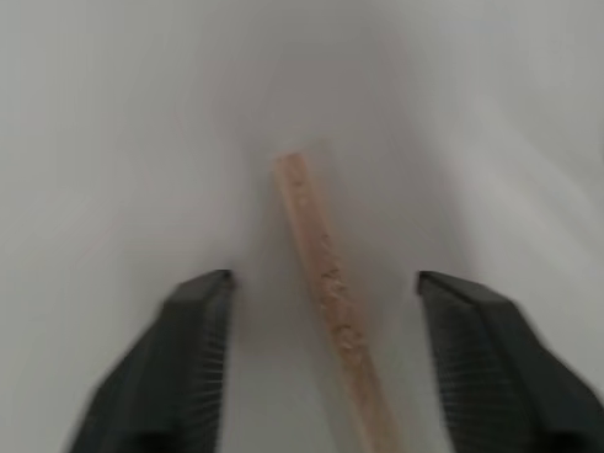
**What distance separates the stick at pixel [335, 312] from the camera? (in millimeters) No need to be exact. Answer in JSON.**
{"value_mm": 101}

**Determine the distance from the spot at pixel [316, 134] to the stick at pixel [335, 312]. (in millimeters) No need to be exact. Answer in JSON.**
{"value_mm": 39}

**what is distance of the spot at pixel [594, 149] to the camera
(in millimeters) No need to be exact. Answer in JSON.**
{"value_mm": 111}

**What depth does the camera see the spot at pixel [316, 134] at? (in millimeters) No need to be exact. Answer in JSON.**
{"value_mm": 109}

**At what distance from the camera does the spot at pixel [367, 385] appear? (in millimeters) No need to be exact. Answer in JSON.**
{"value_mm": 98}

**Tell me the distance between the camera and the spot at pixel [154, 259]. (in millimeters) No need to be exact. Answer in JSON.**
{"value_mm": 100}

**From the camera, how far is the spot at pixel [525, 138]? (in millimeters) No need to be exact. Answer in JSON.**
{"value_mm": 112}

